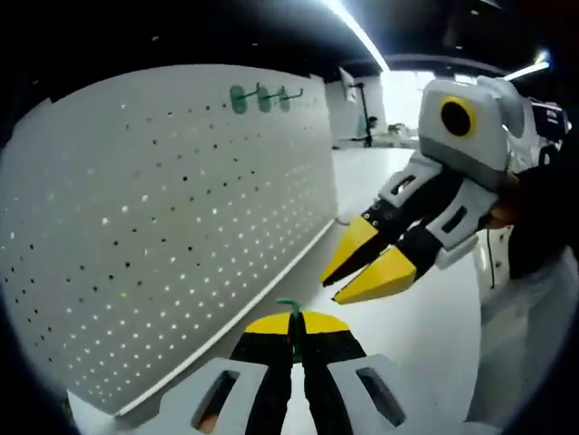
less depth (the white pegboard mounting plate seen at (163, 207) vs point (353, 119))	the white pegboard mounting plate seen at (163, 207)
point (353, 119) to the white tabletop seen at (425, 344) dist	181 inches
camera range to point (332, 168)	19 inches
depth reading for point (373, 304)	10 inches
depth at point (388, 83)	136 inches
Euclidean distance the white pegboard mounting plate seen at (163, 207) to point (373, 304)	12 inches
